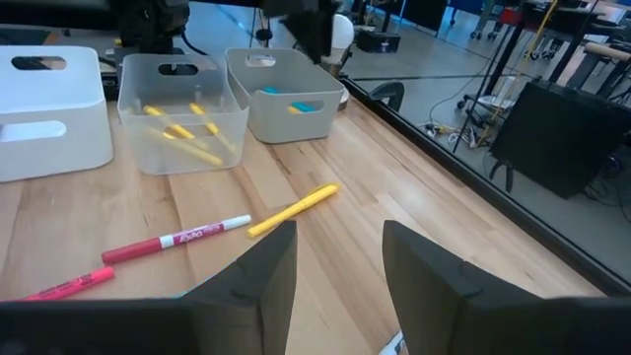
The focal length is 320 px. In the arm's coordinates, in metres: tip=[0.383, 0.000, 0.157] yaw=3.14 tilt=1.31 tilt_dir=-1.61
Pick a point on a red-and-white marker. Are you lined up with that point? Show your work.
Red-and-white marker: pixel (178, 240)
Spot straight below the gripper: below the image
Error right in the image ≈ -0.115 m
Error up in the image ≈ 0.131 m
Image right, in the arm's axes = (cos(yaw), sin(yaw)) = (cos(3.14), sin(3.14)) = (-1.000, 0.002)
Image up, in the arm's axes = (-sin(yaw), cos(yaw)) = (-0.002, -1.000)
Move = error right × image right + error up × image up = -0.115 × (-1.000, 0.002) + 0.131 × (-0.002, -1.000) = (0.115, -0.131) m
Target = tip + move = (0.383, 0.000) + (0.115, -0.131) = (0.498, -0.131) m
Length of the move = √(0.115² + (-0.131)²) = 0.174 m
Lined up (within 0.02 m)? 0.174 ≥ 0.02, so no
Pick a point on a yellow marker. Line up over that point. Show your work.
Yellow marker: pixel (293, 209)
Spot straight below the gripper: below the image
Error right in the image ≈ -0.010 m
Error up in the image ≈ 0.192 m
Image right, in the arm's axes = (cos(yaw), sin(yaw)) = (cos(3.14), sin(3.14)) = (-1.000, 0.002)
Image up, in the arm's axes = (-sin(yaw), cos(yaw)) = (-0.002, -1.000)
Move = error right × image right + error up × image up = -0.010 × (-1.000, 0.002) + 0.192 × (-0.002, -1.000) = (0.010, -0.192) m
Target = tip + move = (0.383, 0.000) + (0.010, -0.192) = (0.393, -0.192) m
Length of the move = √(0.010² + (-0.192)²) = 0.192 m
Already lined up (within 0.02 m)? 0.192 ≥ 0.02, so no
